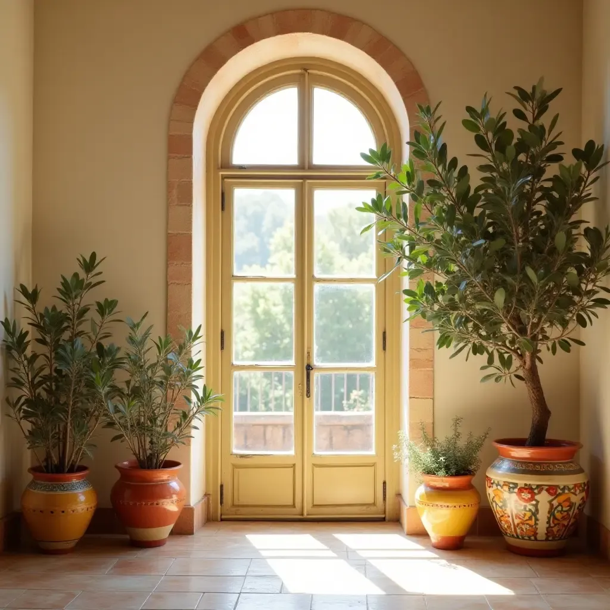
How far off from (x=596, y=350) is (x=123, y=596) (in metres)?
2.80

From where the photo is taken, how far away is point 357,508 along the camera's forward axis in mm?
5195

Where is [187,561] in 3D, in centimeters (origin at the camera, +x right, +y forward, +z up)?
(-61, 420, -134)

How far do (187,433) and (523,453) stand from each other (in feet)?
6.35

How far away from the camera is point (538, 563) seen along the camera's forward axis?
4.18 m

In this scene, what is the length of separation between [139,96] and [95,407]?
1.88 m

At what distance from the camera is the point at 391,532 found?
486 centimetres

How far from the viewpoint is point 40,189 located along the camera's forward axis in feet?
16.0

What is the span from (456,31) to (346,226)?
1.36m

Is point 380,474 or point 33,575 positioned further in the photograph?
point 380,474

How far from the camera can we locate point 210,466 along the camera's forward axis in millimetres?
5188

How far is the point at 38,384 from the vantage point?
14.5ft

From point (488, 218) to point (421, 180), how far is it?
1.32 feet

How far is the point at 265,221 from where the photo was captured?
17.3ft

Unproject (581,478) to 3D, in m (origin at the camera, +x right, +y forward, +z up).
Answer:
(1.45, 4.22, -0.91)

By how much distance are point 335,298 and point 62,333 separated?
1.72 m

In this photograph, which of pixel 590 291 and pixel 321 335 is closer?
pixel 590 291

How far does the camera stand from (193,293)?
190 inches

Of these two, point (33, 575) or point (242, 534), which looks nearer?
point (33, 575)

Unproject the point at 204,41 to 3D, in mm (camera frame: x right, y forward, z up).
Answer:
(-610, 4871, 1590)

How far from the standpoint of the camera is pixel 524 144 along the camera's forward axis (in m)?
4.14
